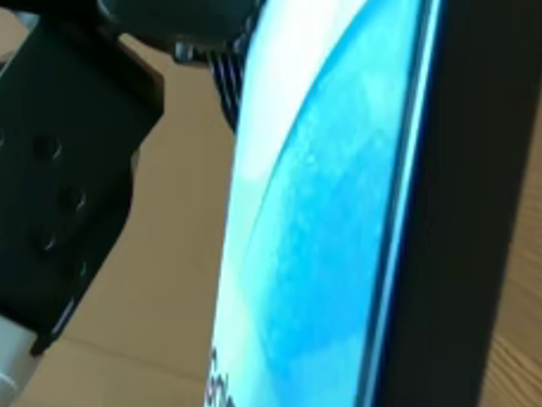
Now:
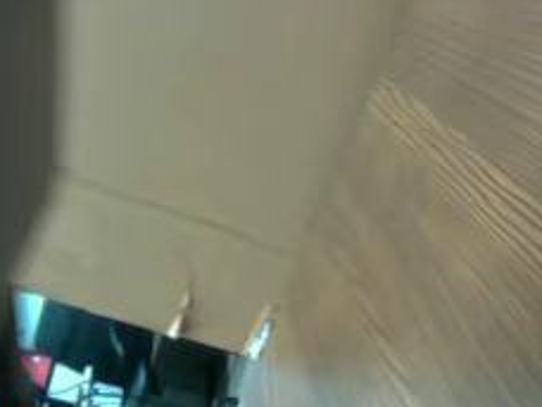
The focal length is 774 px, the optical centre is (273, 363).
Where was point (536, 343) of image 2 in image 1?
out of view
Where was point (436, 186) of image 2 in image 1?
hidden
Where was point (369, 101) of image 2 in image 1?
hidden
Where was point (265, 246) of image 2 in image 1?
hidden
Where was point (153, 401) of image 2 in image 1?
out of view
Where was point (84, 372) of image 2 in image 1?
out of view
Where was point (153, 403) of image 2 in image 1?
out of view
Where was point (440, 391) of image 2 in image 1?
out of view
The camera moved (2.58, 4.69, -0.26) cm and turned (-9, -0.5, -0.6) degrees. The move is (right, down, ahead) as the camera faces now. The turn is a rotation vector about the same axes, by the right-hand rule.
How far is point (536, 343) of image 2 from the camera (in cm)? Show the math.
Same point in image 1: out of view, so can't triangulate
Depth by eye ≈ 45.1 cm
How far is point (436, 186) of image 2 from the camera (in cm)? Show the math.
Same point in image 1: hidden, so can't triangulate
Depth by eye ≈ 63.1 cm
